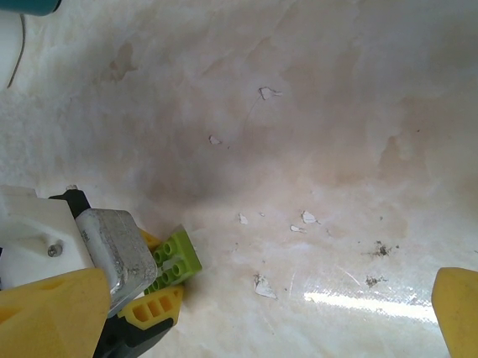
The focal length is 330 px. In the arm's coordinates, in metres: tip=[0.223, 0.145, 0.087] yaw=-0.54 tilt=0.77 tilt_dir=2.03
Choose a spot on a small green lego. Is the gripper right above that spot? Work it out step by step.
Small green lego: pixel (176, 259)
Going straight down, the gripper lands at: (376, 226)
Offset right in the picture ≈ -0.136 m
Offset up in the picture ≈ -0.043 m
Picture right, in the arm's axes = (cos(yaw), sin(yaw)) = (cos(-0.54), sin(-0.54)) = (0.858, -0.514)
Picture up, in the arm's axes = (-sin(yaw), cos(yaw)) = (0.514, 0.858)
Move = offset right * picture right + offset up * picture up = -0.136 * (0.858, -0.514) + (-0.043) * (0.514, 0.858) = (-0.139, 0.033) m
New position = tip + move = (0.223, 0.145) + (-0.139, 0.033) = (0.084, 0.178) m
Length of the move = sqrt((-0.139)^2 + 0.033^2) = 0.143 m
Lined up (within 0.02 m)? 0.143 >= 0.02, so no
